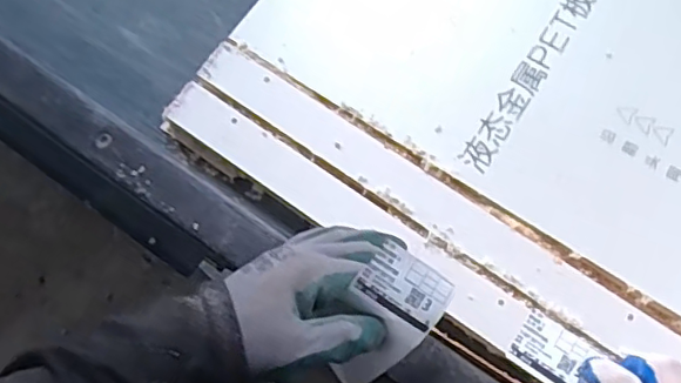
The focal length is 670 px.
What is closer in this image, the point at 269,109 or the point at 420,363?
the point at 420,363

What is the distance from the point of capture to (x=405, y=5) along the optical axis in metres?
0.55

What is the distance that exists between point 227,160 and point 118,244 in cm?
101.0

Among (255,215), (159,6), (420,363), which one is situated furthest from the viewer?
(159,6)

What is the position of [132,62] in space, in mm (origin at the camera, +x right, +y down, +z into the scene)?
(-174, -108, 569)

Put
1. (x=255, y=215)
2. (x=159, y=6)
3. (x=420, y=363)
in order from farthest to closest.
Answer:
(x=159, y=6), (x=255, y=215), (x=420, y=363)

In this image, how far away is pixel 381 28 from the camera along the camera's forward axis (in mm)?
547

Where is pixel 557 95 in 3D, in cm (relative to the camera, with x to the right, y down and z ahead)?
(17.0, -7.5, 52.3)

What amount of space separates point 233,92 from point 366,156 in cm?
12.0

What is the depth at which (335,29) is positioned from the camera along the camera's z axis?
54.7 cm

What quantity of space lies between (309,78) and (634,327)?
0.999 feet

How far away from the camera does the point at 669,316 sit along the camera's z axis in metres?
0.47

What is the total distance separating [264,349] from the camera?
0.39 metres

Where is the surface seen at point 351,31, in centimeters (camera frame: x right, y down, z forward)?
(0.9, -13.0, 54.5)

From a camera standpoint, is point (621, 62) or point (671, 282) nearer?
point (671, 282)

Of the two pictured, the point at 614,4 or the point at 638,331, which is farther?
the point at 614,4

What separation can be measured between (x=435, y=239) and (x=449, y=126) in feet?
0.30

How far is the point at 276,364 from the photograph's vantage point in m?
0.39

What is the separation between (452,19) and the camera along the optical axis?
1.796 feet

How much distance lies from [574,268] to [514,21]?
0.20 metres

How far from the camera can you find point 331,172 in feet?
1.69

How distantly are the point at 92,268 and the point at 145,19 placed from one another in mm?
976

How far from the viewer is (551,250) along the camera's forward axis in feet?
1.60
